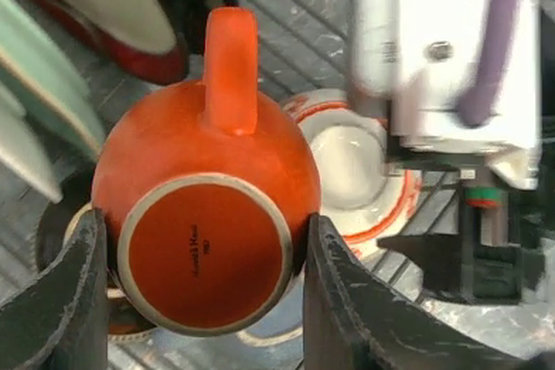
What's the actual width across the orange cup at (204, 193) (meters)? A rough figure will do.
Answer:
0.05 meters.
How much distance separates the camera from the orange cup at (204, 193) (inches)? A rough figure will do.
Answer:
5 inches.
